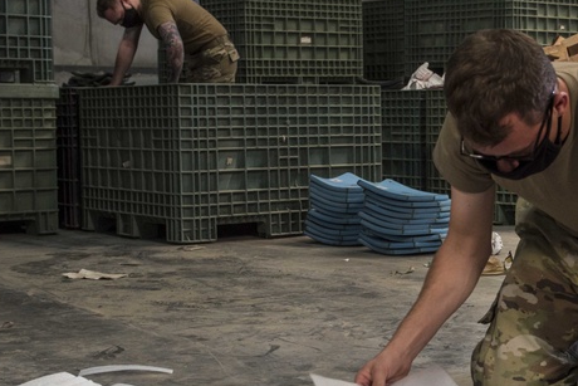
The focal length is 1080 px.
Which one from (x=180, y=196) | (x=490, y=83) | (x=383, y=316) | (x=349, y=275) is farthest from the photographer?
(x=180, y=196)

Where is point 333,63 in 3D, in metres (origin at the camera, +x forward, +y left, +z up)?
(9.38, -0.39, 1.12)

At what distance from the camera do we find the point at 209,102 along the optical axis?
306 inches

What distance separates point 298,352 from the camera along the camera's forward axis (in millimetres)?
4222

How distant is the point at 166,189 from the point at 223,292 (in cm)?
224

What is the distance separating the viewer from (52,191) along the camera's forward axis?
852cm

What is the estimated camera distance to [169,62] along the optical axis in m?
8.19

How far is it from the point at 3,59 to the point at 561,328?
6.01 meters

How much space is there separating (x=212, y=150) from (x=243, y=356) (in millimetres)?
3760

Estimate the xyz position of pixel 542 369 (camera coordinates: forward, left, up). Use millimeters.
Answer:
(3131, -741, -516)

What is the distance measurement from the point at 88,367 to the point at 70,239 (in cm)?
427

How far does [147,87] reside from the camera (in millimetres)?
7899

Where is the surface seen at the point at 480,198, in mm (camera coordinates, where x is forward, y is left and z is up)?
(2926, -524, -14)

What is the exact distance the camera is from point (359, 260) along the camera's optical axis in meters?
6.82

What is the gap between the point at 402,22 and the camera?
10.6 m

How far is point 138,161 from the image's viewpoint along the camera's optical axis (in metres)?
8.11

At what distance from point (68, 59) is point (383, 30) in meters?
4.07

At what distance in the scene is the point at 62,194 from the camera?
9.13 meters

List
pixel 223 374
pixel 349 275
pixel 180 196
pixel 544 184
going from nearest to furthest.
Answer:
pixel 544 184 < pixel 223 374 < pixel 349 275 < pixel 180 196

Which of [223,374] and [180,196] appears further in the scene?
[180,196]

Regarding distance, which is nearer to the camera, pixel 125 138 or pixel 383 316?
pixel 383 316

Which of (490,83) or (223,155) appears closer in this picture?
(490,83)

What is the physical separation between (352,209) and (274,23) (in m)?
2.30
